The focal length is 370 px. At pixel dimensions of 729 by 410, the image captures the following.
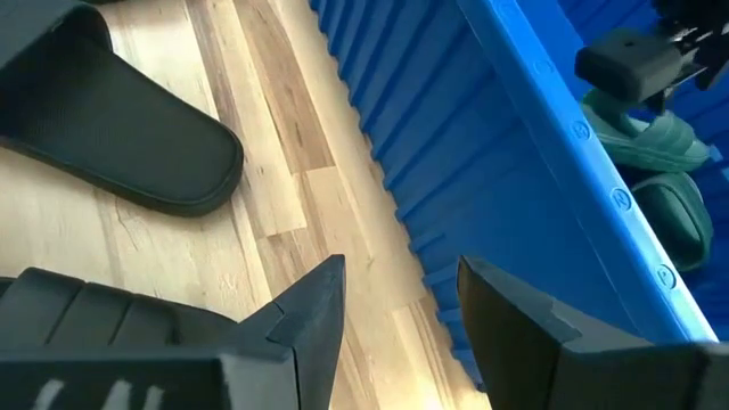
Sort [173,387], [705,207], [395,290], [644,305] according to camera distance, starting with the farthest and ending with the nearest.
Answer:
[705,207] → [395,290] → [644,305] → [173,387]

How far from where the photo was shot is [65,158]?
9.38 inches

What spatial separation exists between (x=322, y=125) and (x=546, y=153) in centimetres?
23.1

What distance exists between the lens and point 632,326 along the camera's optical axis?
0.517ft

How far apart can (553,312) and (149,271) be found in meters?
0.259

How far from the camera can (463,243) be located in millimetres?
263

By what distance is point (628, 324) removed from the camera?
0.160m

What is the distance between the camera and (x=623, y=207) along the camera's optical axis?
0.474ft

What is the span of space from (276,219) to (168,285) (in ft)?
0.293

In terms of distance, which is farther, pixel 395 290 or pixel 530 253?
pixel 395 290

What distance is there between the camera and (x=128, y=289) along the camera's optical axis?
24.0 centimetres

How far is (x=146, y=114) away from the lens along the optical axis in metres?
0.264

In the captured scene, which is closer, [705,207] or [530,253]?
[530,253]

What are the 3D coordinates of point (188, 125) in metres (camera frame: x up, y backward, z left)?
(0.060, -0.270, 0.134)

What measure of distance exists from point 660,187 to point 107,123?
0.503 metres

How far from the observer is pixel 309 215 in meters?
0.310

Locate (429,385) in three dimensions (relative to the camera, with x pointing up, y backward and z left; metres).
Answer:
(-0.142, -0.294, -0.047)

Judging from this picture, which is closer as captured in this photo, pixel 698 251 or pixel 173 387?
pixel 173 387

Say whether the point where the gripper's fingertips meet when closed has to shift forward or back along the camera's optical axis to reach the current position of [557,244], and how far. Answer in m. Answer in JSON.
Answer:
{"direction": "forward", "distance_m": 0.077}

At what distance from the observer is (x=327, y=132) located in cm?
35.0

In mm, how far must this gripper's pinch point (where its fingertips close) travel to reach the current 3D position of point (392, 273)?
213

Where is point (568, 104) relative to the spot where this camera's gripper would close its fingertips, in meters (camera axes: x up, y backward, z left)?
(0.062, -0.048, -0.074)

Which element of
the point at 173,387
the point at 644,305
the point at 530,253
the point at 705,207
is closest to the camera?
the point at 173,387

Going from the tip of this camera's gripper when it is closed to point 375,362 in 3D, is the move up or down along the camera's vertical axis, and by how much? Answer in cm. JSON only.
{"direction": "down", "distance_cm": 10.1}

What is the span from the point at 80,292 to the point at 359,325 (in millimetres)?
181

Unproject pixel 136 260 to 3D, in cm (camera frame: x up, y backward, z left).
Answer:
(-3.6, -24.9, 15.9)

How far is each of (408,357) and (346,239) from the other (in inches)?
4.20
